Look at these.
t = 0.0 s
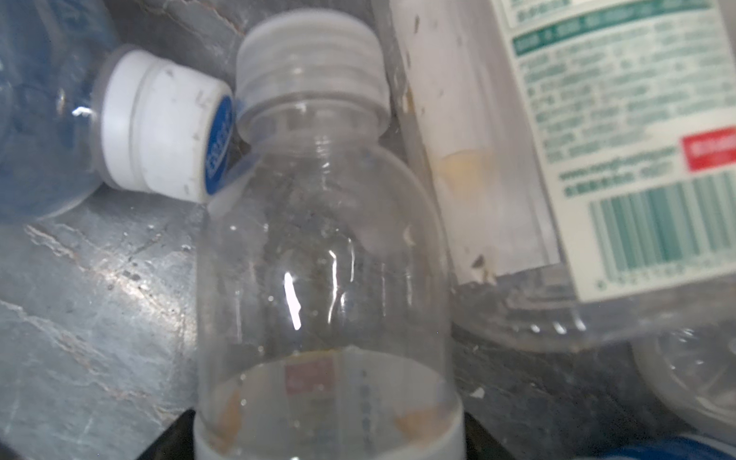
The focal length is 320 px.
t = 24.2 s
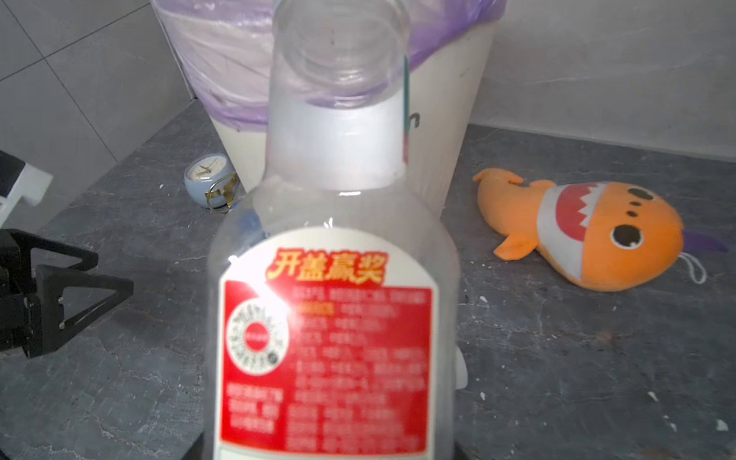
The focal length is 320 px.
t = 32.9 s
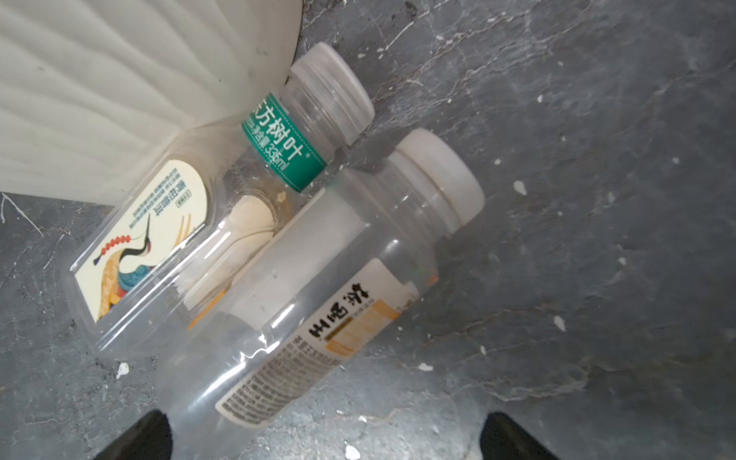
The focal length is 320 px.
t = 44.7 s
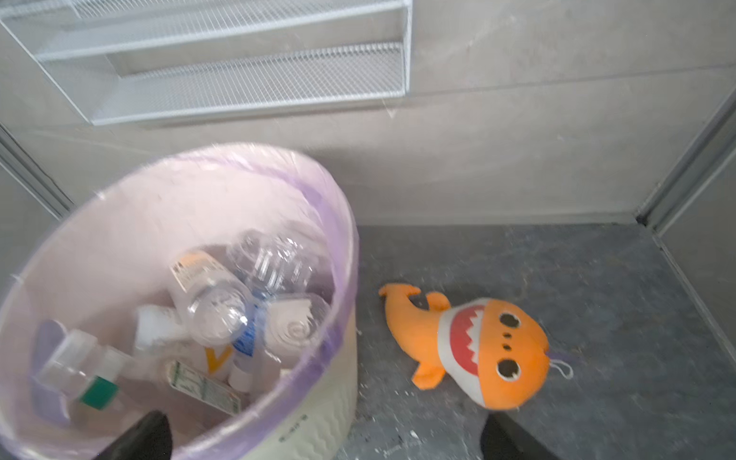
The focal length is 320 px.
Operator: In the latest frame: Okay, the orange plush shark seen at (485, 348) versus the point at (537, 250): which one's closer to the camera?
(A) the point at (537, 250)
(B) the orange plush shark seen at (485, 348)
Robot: (B)
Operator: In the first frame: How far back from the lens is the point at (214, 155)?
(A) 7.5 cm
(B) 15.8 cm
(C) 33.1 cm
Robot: (A)
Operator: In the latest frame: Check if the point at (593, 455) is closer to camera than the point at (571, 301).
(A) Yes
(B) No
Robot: (A)
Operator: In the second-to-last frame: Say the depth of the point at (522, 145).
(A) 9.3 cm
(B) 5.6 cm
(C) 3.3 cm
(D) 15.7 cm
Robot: (D)
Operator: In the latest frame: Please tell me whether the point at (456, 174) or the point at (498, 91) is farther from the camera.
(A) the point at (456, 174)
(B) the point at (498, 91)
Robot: (A)
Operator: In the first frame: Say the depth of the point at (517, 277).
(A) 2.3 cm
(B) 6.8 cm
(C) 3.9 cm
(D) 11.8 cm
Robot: (B)
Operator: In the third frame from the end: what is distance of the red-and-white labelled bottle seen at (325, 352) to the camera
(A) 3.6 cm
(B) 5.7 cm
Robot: (B)
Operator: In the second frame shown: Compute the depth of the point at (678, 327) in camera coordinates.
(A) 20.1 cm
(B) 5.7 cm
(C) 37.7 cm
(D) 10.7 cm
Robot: (C)
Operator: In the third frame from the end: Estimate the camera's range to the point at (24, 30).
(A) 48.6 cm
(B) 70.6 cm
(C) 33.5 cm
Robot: (A)
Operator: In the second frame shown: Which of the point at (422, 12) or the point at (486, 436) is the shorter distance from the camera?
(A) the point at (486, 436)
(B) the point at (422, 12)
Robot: (B)
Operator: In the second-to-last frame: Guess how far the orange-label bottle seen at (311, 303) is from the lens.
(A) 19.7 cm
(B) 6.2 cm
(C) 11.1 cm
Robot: (C)
